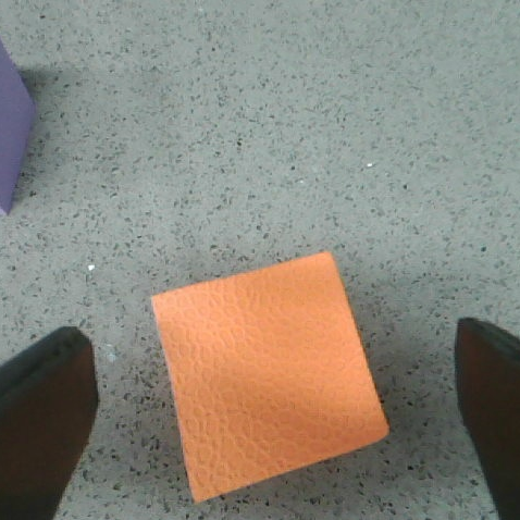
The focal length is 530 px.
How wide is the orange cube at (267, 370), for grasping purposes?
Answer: 0.057 meters, roughly.
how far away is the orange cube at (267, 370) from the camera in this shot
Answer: Approximately 0.157 meters.
